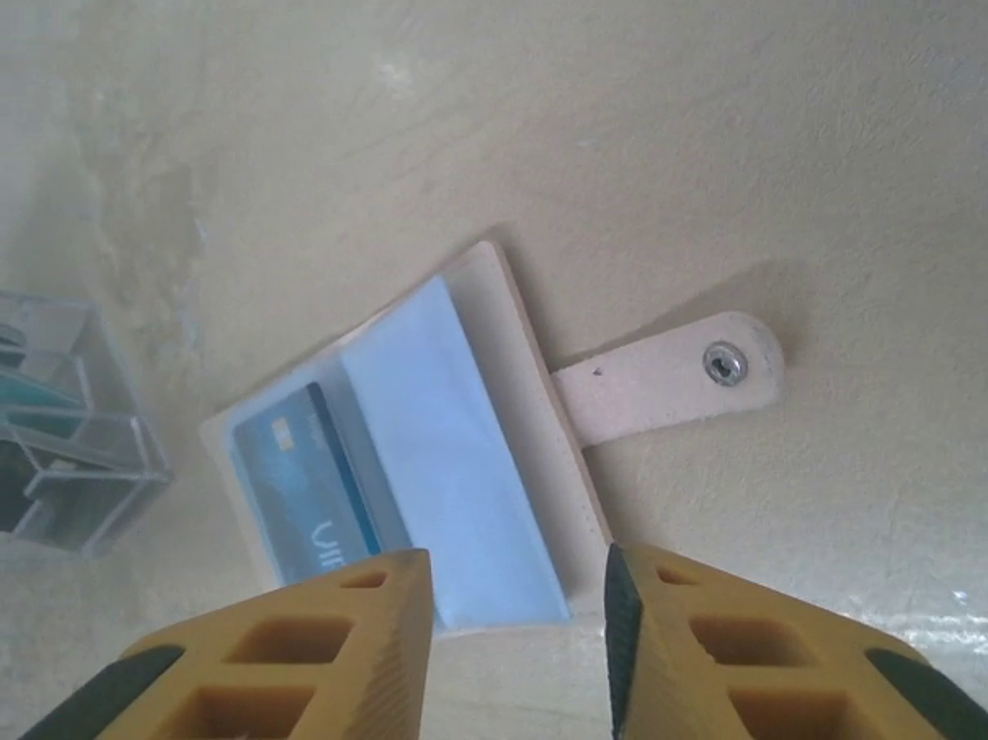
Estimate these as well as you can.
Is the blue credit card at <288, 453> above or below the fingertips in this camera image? Above.
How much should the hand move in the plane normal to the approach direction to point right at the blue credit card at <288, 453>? Left: 8 centimetres / down: 6 centimetres.
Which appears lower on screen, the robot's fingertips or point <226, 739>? Point <226, 739>.
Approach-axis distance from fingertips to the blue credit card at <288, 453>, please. 12 centimetres.
